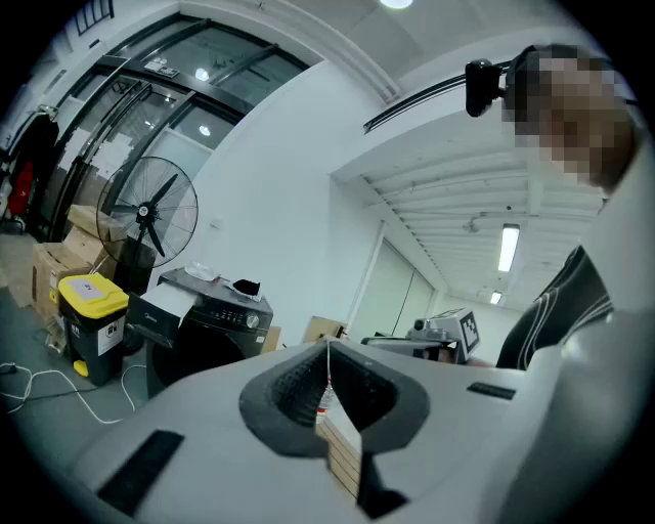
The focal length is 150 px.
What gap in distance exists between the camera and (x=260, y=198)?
1408mm

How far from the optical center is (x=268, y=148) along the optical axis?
1.382 metres

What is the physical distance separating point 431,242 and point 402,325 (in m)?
1.988

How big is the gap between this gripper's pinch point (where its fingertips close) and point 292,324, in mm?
1746

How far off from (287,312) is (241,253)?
2.607 feet

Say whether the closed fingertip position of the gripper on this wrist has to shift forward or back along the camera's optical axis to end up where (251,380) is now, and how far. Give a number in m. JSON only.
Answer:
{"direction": "back", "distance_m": 0.055}

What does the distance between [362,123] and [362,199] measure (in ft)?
4.685

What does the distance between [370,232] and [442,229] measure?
1250mm

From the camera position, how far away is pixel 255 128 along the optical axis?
4.163 feet

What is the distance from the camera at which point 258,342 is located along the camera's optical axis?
74.3cm

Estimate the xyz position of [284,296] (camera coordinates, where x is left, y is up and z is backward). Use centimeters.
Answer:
(46.2, -35.5, -160.8)

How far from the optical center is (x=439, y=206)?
1786 mm

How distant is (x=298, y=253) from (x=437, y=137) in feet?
5.512

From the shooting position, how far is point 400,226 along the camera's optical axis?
2.507 m

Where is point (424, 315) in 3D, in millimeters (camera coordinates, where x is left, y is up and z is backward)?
(-2798, -1511, -3895)

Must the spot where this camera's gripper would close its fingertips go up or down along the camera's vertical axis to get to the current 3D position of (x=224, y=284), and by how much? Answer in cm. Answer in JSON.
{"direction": "down", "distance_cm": 8.0}

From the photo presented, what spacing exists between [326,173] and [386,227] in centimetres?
130.4

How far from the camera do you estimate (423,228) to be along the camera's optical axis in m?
2.410

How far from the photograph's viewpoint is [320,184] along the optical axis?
1.752 meters

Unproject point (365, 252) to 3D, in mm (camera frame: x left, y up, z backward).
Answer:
(-574, 164, -2233)

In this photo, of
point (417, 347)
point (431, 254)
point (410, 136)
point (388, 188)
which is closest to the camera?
point (417, 347)

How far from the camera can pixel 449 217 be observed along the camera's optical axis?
1.870 m

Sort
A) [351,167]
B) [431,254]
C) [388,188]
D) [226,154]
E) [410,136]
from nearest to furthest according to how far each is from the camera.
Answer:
[410,136]
[226,154]
[351,167]
[388,188]
[431,254]

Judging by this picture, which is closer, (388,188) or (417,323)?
(417,323)

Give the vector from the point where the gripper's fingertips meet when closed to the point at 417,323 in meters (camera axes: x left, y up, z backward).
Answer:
(-0.147, -0.051, -0.123)

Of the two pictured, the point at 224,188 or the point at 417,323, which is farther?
the point at 224,188

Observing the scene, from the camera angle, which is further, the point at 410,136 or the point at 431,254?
the point at 431,254
